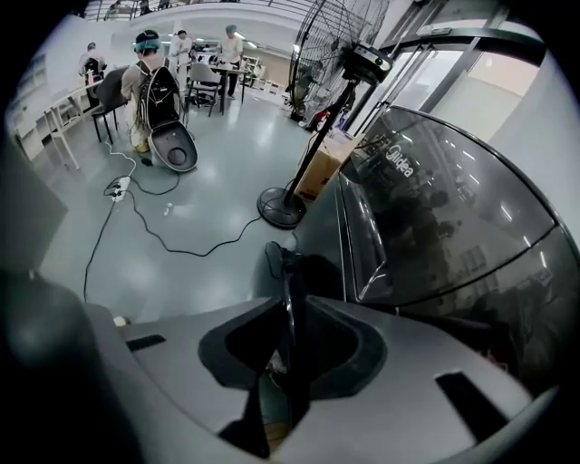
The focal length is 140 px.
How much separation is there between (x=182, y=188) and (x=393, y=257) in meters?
1.209

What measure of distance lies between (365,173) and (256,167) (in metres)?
1.347

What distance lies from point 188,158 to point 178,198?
402 millimetres

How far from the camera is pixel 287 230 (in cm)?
100.9

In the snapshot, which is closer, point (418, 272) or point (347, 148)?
point (418, 272)

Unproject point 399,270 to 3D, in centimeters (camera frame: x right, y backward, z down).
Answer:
(7.8, -8.3, 3.0)

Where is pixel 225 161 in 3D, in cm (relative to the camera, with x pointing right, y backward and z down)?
(-64.4, -114.9, -64.5)

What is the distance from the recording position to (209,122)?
1.440 meters

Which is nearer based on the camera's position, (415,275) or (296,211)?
(415,275)

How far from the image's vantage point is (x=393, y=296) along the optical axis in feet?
0.255

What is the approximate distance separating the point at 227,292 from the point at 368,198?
769 mm

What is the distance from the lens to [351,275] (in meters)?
0.114

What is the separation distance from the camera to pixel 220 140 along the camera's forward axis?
4.301 ft

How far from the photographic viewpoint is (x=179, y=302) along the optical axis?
0.525 metres

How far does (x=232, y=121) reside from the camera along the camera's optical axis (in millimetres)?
1655

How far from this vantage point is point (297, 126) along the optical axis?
2554 millimetres

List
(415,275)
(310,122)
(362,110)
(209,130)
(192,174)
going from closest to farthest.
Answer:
1. (415,275)
2. (192,174)
3. (209,130)
4. (362,110)
5. (310,122)

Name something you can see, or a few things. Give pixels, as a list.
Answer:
- glossy door (443,209)
